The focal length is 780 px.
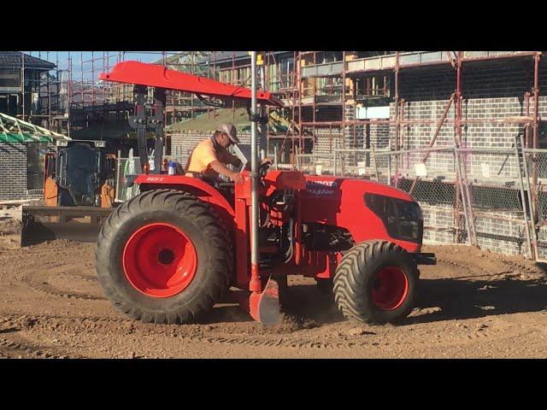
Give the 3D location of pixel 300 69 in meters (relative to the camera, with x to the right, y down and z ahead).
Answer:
(1.00, -5.02, 28.91)

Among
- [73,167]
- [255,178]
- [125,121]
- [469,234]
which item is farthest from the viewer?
[125,121]

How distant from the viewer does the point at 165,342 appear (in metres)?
7.27

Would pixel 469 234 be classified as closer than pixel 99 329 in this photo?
No

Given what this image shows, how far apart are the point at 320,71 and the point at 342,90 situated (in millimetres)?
1230

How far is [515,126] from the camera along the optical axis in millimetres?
20172

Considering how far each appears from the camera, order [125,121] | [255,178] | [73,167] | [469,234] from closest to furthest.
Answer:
1. [255,178]
2. [469,234]
3. [73,167]
4. [125,121]

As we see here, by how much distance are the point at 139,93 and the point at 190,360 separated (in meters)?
3.04

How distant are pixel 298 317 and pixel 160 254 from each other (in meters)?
1.63

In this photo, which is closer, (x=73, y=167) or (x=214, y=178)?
(x=214, y=178)

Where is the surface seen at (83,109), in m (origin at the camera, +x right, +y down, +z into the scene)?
(-10.83, -5.43, 44.44)

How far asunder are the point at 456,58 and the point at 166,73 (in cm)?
1311

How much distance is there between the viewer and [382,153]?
630 inches

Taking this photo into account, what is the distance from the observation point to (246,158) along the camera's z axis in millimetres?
8727

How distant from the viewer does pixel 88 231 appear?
47.1ft

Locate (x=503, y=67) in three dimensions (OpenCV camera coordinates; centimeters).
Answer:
(604, -359, 2045)

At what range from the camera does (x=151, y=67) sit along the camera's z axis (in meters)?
8.12

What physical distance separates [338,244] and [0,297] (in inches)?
164

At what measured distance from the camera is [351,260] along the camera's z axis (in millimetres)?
8031

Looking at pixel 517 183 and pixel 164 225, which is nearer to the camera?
pixel 164 225

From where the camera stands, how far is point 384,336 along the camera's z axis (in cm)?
771

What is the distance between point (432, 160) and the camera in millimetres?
21859

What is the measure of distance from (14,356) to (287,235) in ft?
10.2
